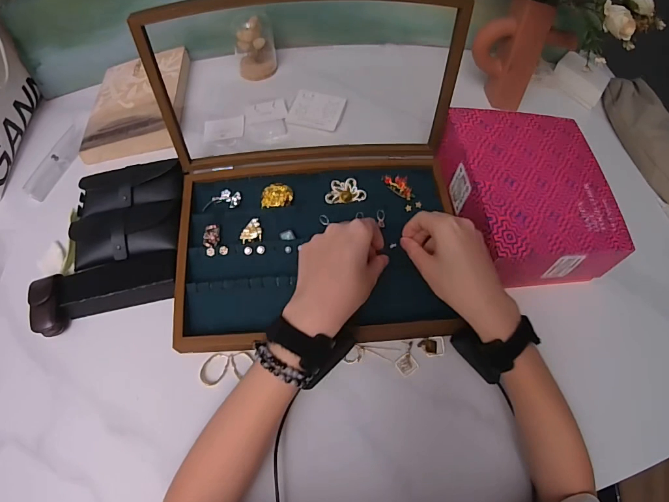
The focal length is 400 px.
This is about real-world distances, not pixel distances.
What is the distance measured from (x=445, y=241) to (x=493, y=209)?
0.087m

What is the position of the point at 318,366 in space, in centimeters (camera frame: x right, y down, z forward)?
(-1.4, 10.3, 34.9)

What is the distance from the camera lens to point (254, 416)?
12.46 inches

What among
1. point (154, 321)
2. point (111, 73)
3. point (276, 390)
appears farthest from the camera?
point (111, 73)

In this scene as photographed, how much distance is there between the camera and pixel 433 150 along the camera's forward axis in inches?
21.29

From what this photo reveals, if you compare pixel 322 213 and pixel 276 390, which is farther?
pixel 322 213

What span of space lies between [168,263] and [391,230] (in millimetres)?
285

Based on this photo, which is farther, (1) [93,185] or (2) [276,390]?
(1) [93,185]

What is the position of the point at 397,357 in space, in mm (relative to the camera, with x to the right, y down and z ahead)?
(74, 122, 450)

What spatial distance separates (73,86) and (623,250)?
102.6 centimetres

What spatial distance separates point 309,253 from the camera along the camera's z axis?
0.385m

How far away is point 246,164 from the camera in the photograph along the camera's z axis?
537 millimetres

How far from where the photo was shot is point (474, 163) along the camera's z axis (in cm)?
45.0

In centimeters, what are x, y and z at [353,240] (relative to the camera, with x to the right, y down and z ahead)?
(1.8, -1.0, 37.8)

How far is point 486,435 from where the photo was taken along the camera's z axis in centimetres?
40.5

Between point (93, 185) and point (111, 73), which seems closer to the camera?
point (93, 185)

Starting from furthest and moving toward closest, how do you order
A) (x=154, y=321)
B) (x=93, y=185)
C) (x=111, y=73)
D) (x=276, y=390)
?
1. (x=111, y=73)
2. (x=93, y=185)
3. (x=154, y=321)
4. (x=276, y=390)

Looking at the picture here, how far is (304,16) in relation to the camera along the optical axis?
2.030 feet

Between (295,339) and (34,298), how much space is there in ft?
1.237

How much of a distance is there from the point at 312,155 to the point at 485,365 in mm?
345

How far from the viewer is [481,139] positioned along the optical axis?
46.8cm

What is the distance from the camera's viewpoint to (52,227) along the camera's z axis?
530 millimetres

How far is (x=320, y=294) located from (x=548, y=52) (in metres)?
0.752
